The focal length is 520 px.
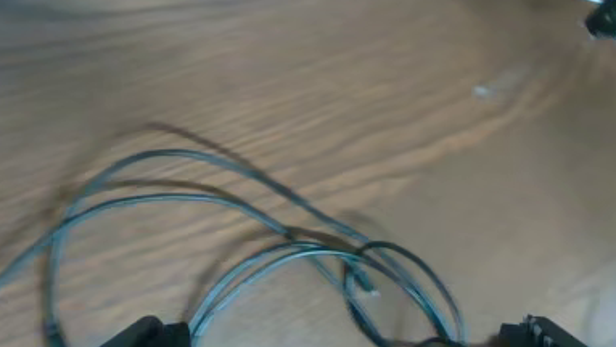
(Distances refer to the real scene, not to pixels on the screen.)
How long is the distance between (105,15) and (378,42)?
23.2 centimetres

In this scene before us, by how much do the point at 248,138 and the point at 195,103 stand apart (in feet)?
0.16

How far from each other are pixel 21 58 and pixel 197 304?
21.0cm

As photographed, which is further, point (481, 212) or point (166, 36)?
point (481, 212)

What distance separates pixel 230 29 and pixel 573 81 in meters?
0.38

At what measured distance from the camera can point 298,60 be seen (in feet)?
1.47

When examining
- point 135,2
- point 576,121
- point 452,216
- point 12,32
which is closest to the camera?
point 12,32

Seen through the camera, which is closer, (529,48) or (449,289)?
(449,289)

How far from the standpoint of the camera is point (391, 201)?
440 millimetres

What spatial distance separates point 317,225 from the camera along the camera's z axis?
0.41 meters

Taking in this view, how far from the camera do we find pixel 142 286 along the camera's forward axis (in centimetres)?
36.1

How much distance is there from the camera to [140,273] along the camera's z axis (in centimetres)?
36.3

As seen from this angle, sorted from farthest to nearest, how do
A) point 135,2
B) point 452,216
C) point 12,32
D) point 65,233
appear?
point 452,216
point 135,2
point 12,32
point 65,233

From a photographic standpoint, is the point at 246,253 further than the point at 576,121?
No

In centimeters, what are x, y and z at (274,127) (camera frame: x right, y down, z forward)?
(-2.6, -3.7, 42.3)

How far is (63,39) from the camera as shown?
388mm

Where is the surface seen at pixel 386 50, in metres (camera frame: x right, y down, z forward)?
(0.074, -0.114, 0.480)

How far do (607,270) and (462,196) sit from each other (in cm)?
17.7

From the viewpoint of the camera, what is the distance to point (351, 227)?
421mm

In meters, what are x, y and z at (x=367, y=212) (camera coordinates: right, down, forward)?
(0.049, 0.032, 0.429)

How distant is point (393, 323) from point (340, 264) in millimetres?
63

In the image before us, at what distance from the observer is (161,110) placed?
1.303ft

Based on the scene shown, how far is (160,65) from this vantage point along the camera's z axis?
0.41 m
